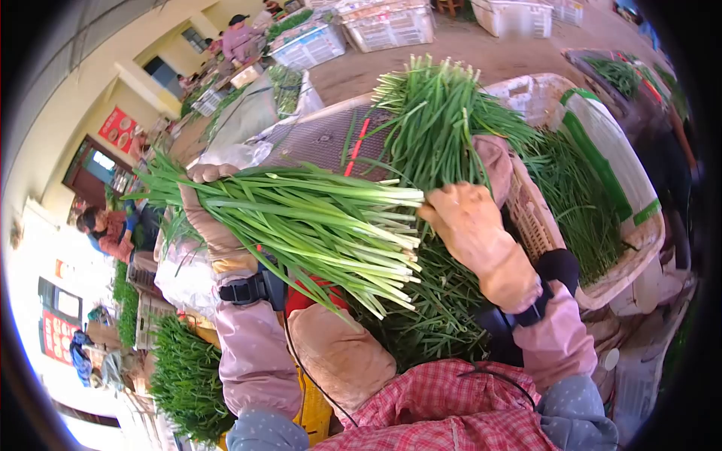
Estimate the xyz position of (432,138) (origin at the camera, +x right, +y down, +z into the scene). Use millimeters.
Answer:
(172, -179, 463)

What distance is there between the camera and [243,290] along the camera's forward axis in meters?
0.272

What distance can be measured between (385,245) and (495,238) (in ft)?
0.415

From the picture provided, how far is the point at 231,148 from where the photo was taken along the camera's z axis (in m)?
0.798

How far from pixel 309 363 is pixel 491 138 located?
0.615m

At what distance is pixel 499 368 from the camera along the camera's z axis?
28.9 cm

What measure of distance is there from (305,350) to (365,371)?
125 millimetres

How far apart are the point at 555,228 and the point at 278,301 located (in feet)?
1.745

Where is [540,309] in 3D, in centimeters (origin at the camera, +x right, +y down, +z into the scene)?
(21.6, 10.3, 18.7)

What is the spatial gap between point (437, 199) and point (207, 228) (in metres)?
0.296

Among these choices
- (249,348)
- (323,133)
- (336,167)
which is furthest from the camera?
(323,133)

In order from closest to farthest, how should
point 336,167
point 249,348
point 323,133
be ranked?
point 249,348 < point 336,167 < point 323,133

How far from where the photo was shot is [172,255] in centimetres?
64.1

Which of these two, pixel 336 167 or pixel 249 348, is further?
pixel 336 167

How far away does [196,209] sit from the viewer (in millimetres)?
257

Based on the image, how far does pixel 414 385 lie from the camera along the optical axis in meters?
0.300

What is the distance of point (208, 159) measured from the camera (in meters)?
0.715

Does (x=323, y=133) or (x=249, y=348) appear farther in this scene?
(x=323, y=133)

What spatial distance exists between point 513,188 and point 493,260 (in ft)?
1.458

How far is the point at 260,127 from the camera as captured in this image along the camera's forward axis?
0.913 m

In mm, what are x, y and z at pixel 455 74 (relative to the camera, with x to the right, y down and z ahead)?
(262, -375, 467)

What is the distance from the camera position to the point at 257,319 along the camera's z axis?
27.0 centimetres
